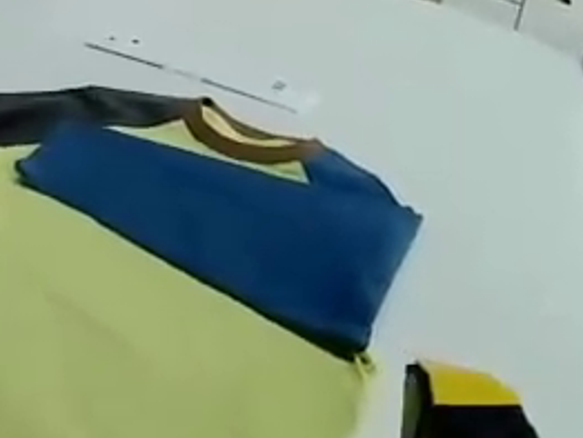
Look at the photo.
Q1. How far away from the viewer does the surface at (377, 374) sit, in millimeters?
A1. Depth: 279 millimeters.

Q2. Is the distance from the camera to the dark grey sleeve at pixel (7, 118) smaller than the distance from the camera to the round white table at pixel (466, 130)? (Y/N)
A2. Y

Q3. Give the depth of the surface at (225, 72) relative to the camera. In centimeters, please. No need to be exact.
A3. 51 centimeters.

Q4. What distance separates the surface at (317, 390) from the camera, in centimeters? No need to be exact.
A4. Depth: 26 centimeters.

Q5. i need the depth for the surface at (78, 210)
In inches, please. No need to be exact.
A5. Somewhere near 12 inches.

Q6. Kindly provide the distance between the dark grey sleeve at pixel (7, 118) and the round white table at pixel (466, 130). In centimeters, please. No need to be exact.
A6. It's about 49 centimeters.

